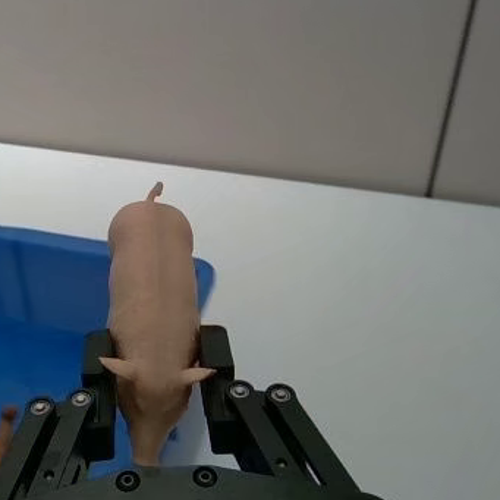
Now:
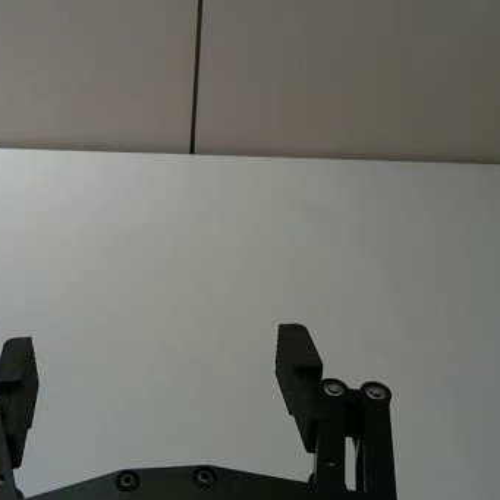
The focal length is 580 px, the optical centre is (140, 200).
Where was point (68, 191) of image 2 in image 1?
[294, 225]
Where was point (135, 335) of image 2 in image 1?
[376, 395]
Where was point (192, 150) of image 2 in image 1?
[430, 193]
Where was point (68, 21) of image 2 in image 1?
[312, 51]
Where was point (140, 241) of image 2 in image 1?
[376, 290]
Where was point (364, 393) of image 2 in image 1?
on the gripper
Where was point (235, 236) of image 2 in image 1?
[488, 300]
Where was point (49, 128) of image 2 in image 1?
[275, 156]
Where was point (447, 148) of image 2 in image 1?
out of view
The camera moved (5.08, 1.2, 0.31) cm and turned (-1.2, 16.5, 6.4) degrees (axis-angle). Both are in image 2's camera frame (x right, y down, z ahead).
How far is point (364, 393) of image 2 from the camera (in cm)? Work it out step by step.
Match in image 1: it moves with the camera, so can't triangulate
Depth by eye: about 14.8 cm
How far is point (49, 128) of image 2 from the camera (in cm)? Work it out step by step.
Match in image 1: (275, 156)
Lens distortion: small
With the camera's turn undone = (275, 156) rotated by (1.2, -16.5, -6.4) degrees = (100, 140)
Parallax in x = 100 - 49 = 51 px
Pixels from centre = 100 - 140 = -40 px
Depth = (focal length * move right - pixels from centre * move ahead) / parallax = (580 * 5.08 - (-40) * 0.31) / 51 = (2946.4 - (-12.4)) / 51 = 2958.8 / 51 = 58.0 cm
